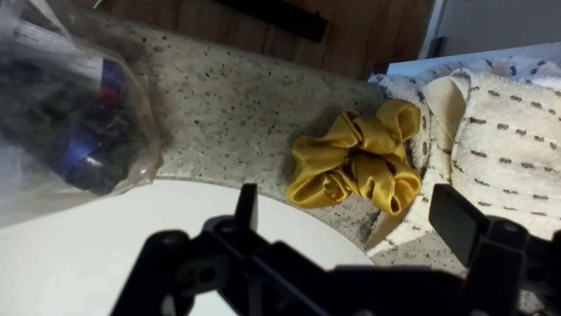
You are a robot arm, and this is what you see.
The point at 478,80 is 3.8 cm above the countertop.
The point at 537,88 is 3.1 cm above the countertop.
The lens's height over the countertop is 23.1 cm.
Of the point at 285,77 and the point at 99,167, the point at 99,167 is higher.
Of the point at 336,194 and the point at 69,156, the point at 336,194 is lower.
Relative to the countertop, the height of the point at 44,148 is 5.6 cm.
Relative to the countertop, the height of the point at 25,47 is 3.9 cm.
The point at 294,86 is 0.0 cm above the countertop.
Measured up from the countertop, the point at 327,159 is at 3.2 cm.
